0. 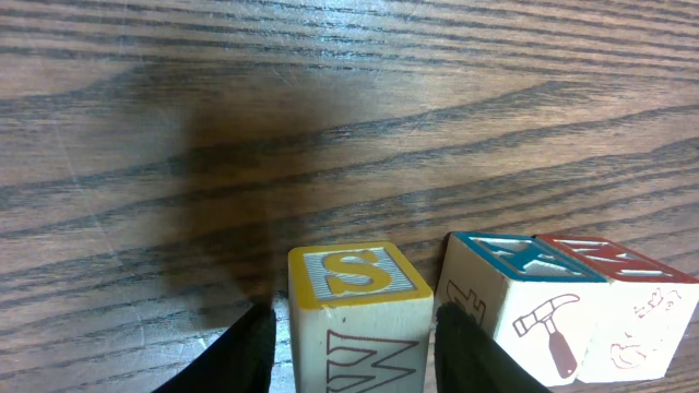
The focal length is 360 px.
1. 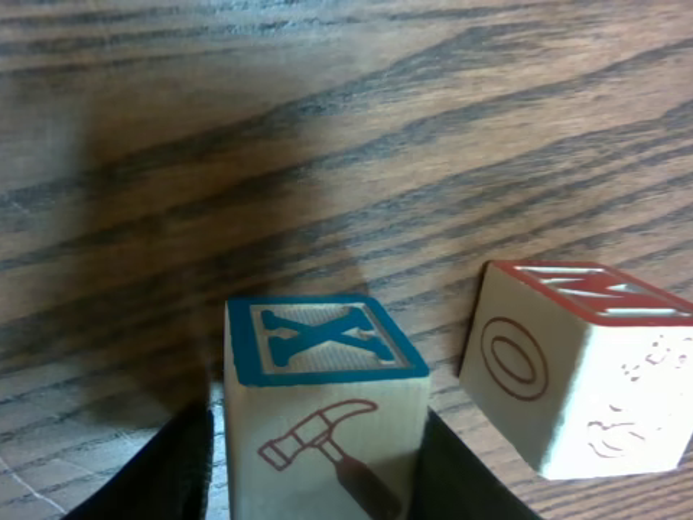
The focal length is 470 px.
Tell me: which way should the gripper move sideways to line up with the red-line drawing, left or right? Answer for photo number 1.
Right.
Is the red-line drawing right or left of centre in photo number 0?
Right.
